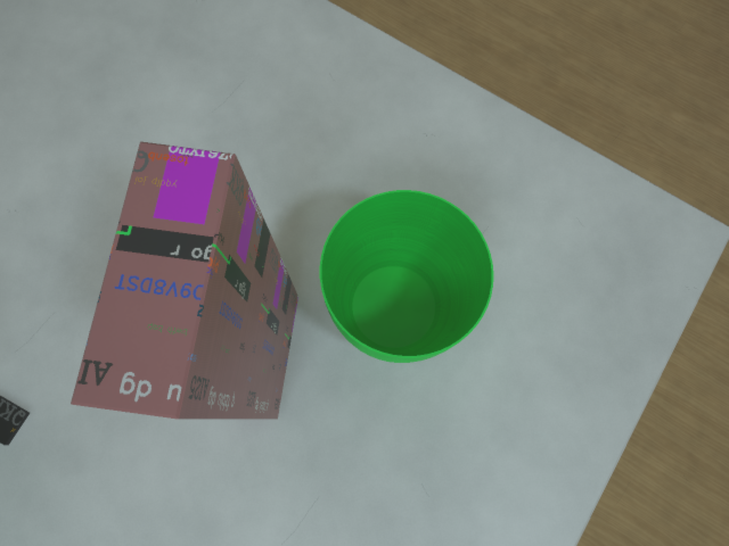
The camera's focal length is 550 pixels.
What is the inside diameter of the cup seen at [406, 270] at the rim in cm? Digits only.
8.3
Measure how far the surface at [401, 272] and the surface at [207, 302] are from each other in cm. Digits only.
21.3
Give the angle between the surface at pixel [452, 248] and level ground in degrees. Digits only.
83
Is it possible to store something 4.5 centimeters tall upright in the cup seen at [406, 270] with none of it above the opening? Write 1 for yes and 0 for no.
1
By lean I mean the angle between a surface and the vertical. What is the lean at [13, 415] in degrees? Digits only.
90
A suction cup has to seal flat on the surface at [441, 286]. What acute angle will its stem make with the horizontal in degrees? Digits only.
20
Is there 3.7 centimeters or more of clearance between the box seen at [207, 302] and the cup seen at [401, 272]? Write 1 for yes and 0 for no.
0
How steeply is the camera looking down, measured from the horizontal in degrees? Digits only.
75
